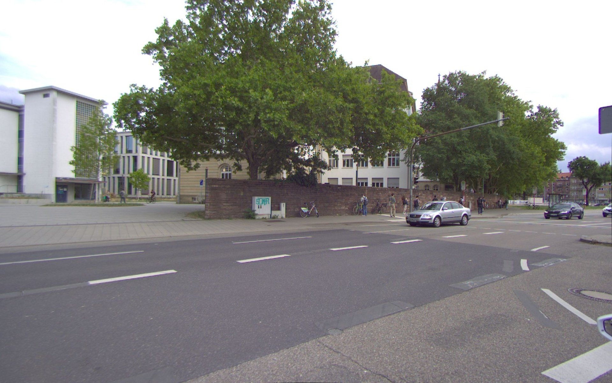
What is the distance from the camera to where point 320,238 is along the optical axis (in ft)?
34.3

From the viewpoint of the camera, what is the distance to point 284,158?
971 inches

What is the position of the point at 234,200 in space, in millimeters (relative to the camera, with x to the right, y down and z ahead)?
(-4474, 421, 19003)

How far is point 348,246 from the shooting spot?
8.77m

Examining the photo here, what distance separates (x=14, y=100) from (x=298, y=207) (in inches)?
1590

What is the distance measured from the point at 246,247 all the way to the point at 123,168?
2477 inches

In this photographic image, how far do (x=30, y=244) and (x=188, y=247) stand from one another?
478 centimetres

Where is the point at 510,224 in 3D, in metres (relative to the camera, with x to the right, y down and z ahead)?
(10.43, 1.52, 16.18)

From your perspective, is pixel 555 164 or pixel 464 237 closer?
pixel 464 237

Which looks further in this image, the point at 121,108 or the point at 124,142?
the point at 124,142

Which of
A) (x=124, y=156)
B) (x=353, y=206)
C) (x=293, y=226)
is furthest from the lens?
(x=124, y=156)

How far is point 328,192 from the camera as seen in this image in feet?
78.6

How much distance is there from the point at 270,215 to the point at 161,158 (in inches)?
2164

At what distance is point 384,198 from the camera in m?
28.3

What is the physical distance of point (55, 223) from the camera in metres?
13.1

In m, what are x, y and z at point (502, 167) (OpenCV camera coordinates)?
(31.66, -4.13, 51.09)

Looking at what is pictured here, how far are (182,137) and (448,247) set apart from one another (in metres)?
20.3

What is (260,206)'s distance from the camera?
64.5 feet

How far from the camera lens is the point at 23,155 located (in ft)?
124

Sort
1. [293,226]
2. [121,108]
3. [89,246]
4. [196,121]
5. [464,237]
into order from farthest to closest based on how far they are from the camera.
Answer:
1. [196,121]
2. [121,108]
3. [293,226]
4. [464,237]
5. [89,246]

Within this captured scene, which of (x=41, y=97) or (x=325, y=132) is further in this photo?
(x=41, y=97)

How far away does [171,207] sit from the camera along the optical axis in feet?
73.1

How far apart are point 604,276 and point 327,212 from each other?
18061 mm
